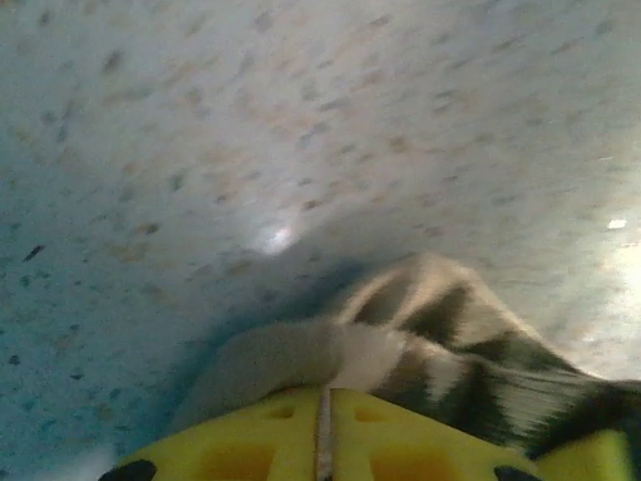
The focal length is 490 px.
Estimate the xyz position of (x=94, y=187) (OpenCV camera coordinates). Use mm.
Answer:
(-35, -8, 76)

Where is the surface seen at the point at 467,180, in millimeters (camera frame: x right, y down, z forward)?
(35, -14, 116)

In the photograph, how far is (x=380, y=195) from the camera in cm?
10.4

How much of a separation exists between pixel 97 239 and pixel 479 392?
0.09 meters

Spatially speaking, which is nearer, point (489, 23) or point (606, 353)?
point (489, 23)

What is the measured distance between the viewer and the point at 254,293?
0.10 m

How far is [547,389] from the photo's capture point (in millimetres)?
112

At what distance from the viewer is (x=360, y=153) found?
0.10m

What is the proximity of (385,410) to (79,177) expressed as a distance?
6.1cm

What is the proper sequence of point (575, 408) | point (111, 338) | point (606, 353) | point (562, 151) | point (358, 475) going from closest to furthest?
point (358, 475) < point (111, 338) < point (575, 408) < point (562, 151) < point (606, 353)

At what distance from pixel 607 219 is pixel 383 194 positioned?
89mm

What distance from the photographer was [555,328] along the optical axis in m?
0.16

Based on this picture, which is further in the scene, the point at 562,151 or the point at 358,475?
the point at 562,151

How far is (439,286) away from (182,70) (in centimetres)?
7.1

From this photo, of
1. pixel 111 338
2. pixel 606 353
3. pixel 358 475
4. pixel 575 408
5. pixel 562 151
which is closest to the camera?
pixel 358 475

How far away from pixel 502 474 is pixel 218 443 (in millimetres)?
38

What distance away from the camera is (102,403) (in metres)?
0.09

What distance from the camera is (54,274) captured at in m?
0.08

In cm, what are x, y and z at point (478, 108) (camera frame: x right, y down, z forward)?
(3.6, -3.0, 11.0)

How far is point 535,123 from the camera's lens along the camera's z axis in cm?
12.1

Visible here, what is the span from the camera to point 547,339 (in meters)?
0.16

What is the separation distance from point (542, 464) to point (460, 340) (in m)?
0.03

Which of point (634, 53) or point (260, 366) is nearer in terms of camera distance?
point (260, 366)
